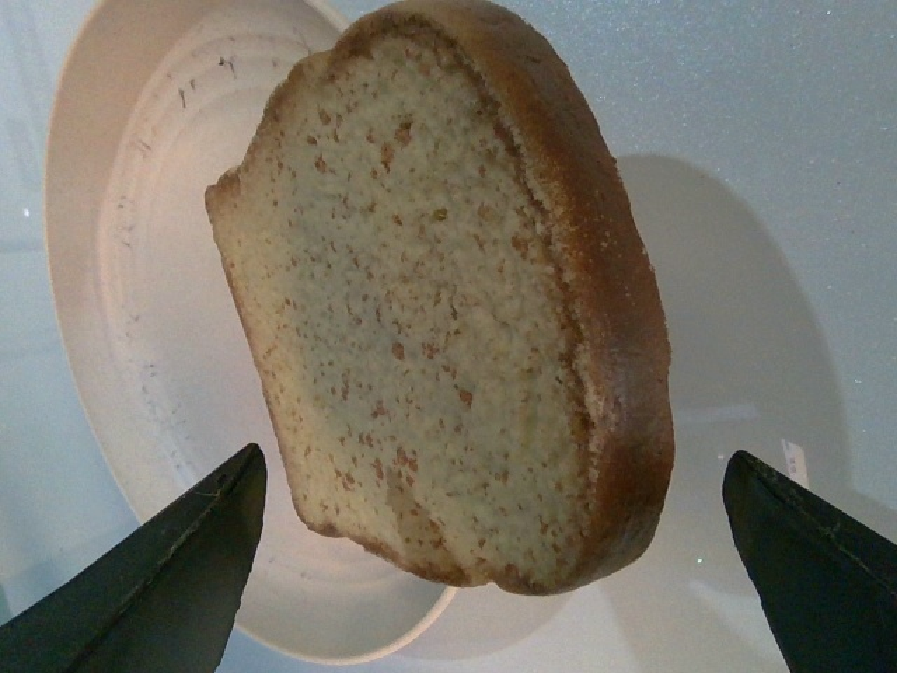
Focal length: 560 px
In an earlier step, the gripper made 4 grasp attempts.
> I'm teleoperating. How do I nudge the gripper in its own frame to get to the bread at (450, 307)?
0.8 centimeters to the left / 3.0 centimeters up / 0.4 centimeters forward
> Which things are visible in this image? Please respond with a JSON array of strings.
["slice of bread", "pale round dish", "light-coloured surface", "two dark gripper fingers"]
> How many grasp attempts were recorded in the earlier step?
The gripper made 4 grasp attempts in the earlier step.
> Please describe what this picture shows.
A thick slice of bread with a browned crust is seen above a pale round dish on a light surface, with two dark gripper fingers at the lower edges of the view.
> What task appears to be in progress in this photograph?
Picking up or placing bread
